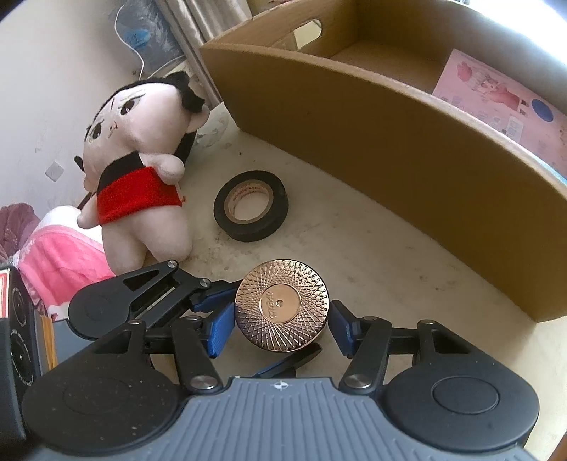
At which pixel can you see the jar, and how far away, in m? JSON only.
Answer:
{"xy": [282, 306], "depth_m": 0.128}

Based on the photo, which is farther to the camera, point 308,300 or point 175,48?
point 175,48

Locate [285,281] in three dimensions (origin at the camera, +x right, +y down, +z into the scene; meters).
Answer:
(0.002, 0.019, 0.133)

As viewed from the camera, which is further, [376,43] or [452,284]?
[376,43]

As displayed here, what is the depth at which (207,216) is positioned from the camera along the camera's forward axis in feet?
0.800

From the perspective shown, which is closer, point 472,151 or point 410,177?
point 472,151

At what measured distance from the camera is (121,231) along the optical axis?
0.198 m

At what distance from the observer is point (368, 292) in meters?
0.182

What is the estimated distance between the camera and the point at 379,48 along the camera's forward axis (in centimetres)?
29.3

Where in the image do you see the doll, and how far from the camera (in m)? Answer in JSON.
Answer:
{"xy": [136, 159], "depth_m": 0.196}

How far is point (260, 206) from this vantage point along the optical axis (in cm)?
22.1

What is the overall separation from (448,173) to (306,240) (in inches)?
4.65

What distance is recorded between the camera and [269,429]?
0.138 ft

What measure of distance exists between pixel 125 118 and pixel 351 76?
191 millimetres

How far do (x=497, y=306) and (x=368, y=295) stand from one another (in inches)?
4.24

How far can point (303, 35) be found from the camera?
0.248 metres

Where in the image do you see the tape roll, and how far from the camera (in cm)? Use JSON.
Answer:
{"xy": [251, 209], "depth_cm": 22.3}

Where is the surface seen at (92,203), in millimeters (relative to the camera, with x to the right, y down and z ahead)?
(-178, -37, 206)

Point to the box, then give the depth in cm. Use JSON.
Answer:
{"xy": [389, 149], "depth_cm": 14.6}

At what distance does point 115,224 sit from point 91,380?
7.19 inches

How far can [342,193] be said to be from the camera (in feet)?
0.709
